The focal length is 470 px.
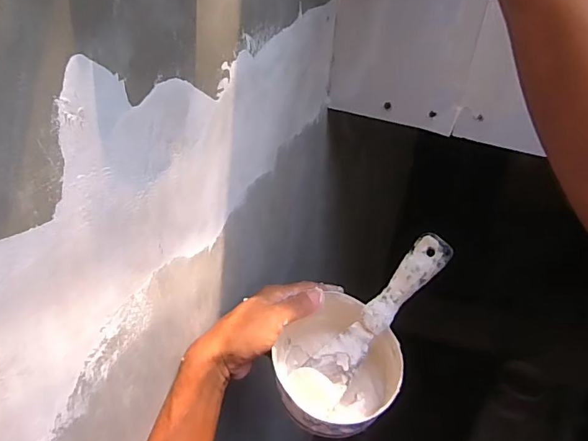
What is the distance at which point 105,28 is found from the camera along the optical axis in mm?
218

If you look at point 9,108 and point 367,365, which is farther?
point 367,365

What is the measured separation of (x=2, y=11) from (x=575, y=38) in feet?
0.931

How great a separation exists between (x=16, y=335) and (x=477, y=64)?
46.4 cm

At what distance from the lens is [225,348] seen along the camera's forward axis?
40.0cm

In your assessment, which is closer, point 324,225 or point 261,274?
point 261,274

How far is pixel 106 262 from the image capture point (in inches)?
10.66

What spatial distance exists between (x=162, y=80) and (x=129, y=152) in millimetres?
47

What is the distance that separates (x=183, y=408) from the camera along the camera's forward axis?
1.306 feet

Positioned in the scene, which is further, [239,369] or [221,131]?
[239,369]

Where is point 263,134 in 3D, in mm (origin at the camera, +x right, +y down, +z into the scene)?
(-30, -78, 428)

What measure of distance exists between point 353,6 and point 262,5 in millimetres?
186

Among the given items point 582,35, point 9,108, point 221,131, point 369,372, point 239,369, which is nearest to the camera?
point 9,108

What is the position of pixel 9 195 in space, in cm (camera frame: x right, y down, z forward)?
(-12.5, -1.1, 19.5)

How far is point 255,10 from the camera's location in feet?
1.124

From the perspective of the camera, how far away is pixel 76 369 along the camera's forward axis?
0.909ft

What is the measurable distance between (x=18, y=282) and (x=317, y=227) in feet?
1.791

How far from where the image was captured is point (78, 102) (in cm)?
21.6

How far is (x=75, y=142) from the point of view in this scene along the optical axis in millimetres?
222

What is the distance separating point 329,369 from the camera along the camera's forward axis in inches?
17.39

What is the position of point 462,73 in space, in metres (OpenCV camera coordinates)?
(0.169, -0.149, 0.497)

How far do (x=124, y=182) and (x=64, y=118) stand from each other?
0.197 ft

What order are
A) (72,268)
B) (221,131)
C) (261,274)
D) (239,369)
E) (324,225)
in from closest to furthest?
(72,268), (221,131), (239,369), (261,274), (324,225)
